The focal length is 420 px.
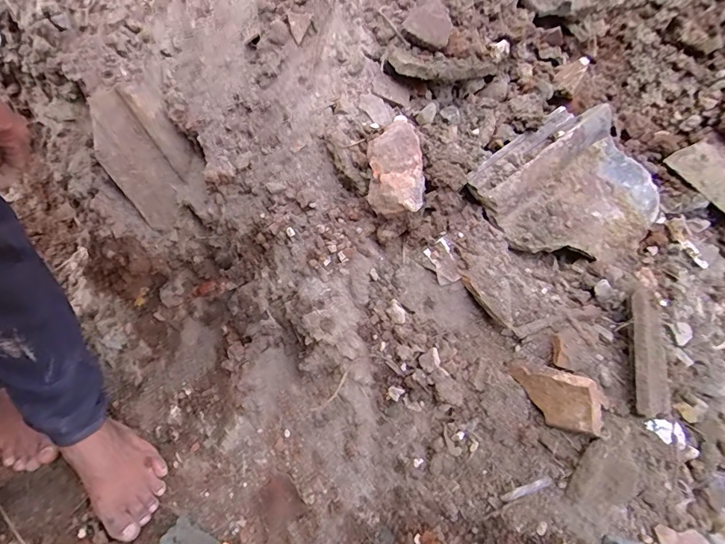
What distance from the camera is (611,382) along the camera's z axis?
0.494 meters

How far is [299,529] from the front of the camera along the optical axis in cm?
53.1

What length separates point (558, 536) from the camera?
1.577 feet

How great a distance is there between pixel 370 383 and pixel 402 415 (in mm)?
55

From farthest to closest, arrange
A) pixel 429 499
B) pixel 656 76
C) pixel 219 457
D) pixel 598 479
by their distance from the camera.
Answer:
pixel 656 76 > pixel 219 457 > pixel 429 499 > pixel 598 479

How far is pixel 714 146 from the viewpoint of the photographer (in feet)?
2.091

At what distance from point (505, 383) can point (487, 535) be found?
0.178 metres

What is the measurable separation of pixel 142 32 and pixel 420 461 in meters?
0.636

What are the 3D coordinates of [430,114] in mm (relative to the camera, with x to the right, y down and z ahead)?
(82, -189, 505)

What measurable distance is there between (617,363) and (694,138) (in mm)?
385

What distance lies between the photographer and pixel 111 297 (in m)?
0.660

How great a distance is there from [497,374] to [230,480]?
0.380 meters

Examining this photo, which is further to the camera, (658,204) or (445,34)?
(658,204)

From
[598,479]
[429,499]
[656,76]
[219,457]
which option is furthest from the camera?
[656,76]

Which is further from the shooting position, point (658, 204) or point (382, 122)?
point (658, 204)

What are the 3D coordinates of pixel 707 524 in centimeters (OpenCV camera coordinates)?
(40.8, 29.8, 49.7)

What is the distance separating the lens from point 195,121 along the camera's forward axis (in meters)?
0.520

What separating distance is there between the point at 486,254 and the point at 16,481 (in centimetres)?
74.1

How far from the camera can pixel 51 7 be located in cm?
52.8

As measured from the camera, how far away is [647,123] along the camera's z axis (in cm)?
65.9

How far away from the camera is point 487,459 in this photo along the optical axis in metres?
0.512

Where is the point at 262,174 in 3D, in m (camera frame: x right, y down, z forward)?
(-0.124, -0.120, 0.519)
